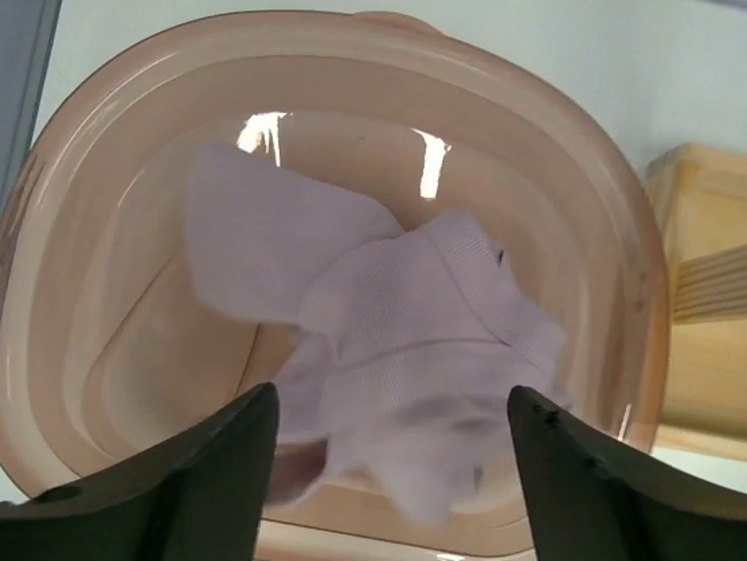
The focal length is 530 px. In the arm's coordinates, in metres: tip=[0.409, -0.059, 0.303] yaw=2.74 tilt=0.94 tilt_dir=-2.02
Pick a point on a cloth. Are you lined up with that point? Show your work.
Cloth: pixel (417, 328)
Going straight down, the gripper lands at: (375, 374)
Gap right in the picture ≈ 0.036 m
Gap up in the picture ≈ 0.039 m
Picture right, in the arm's axes = (cos(yaw), sin(yaw)) = (cos(2.74), sin(2.74)) = (-0.920, 0.391)
Picture up, in the arm's axes = (-sin(yaw), cos(yaw)) = (-0.391, -0.920)
Move = gap right × picture right + gap up × picture up = 0.036 × (-0.920, 0.391) + 0.039 × (-0.391, -0.920) = (-0.048, -0.022) m
New position = tip + move = (0.409, -0.059) + (-0.048, -0.022) = (0.361, -0.081) m
Length of the move = √((-0.048)² + (-0.022)²) = 0.053 m
Lined up (within 0.02 m)? 0.053 ≥ 0.02, so no
